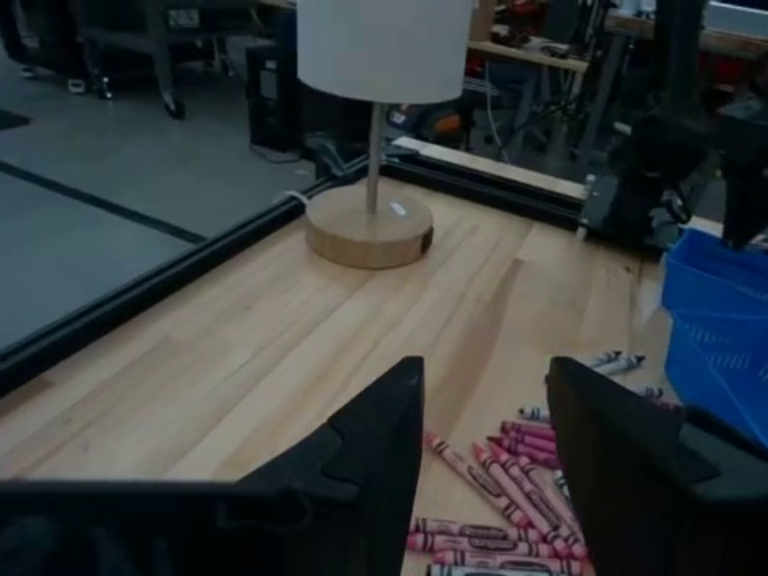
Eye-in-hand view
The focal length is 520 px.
1. In a NumPy image array indexed as img[row, col] with row 0 at the top, is the row index of the crayon at pixel <469, 472> larger than that of the lamp at pixel <381, 47>? Format: JSON
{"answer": "yes"}
2. Suppose a check flags an error unless the lamp at pixel <381, 47> sits right of the gripper from the camera's view. Would the check pass? Format: JSON
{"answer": "no"}
